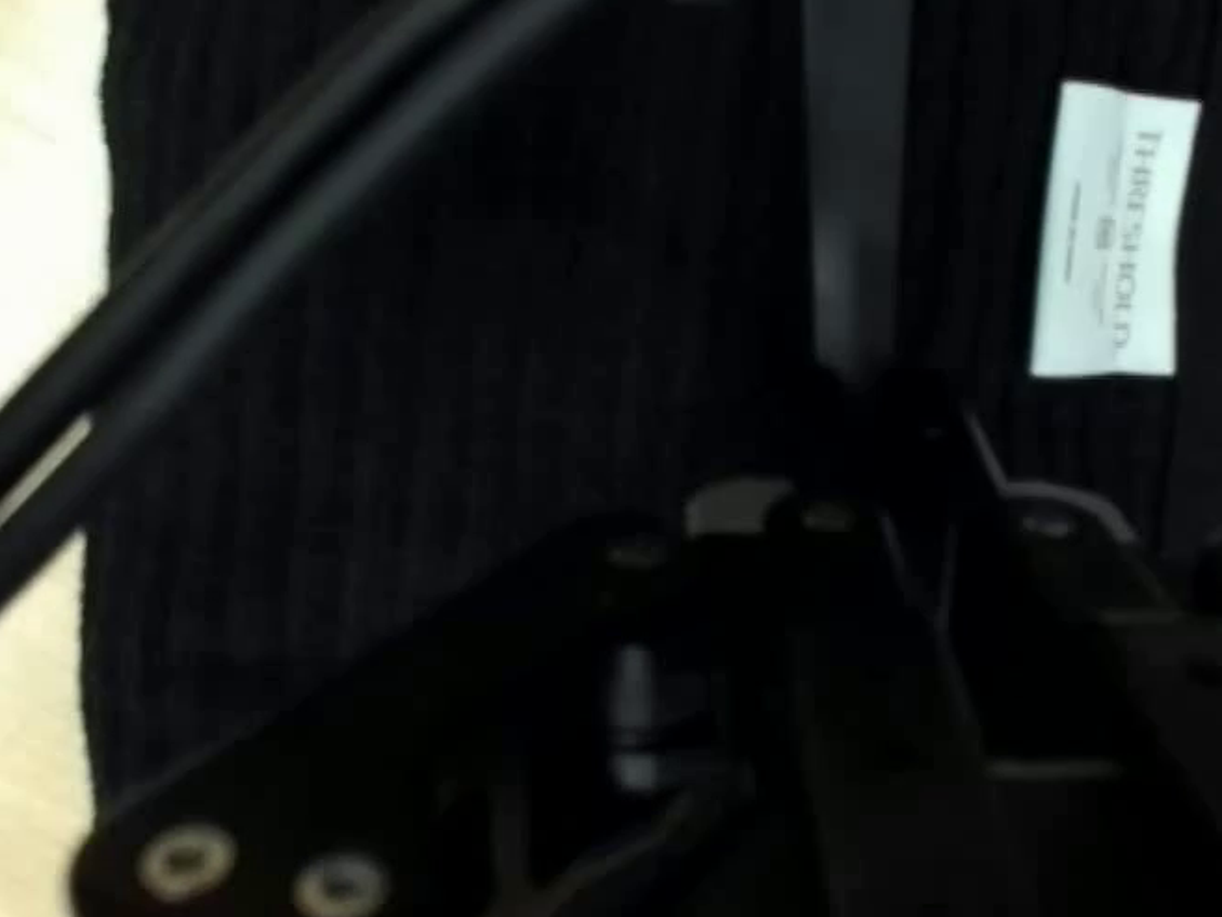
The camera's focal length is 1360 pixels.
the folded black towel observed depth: 185 mm
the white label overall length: 39 mm
